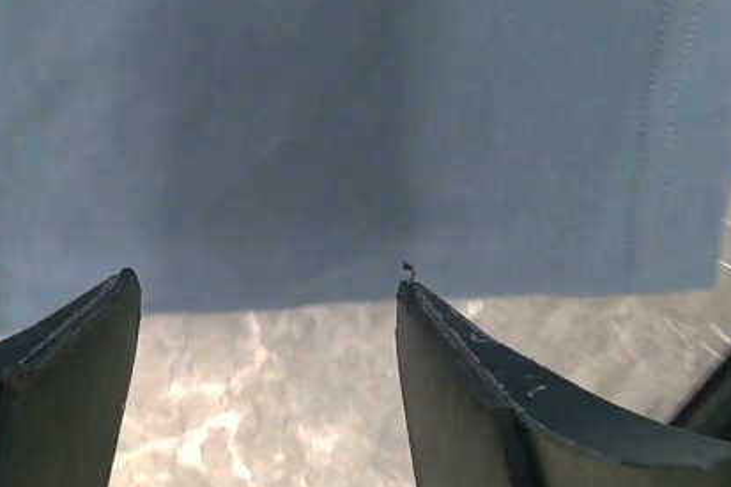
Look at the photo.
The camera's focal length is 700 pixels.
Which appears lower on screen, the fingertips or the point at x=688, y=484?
The point at x=688, y=484.

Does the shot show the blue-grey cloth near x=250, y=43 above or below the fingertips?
Above.

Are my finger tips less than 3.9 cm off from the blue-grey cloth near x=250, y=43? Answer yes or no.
No.

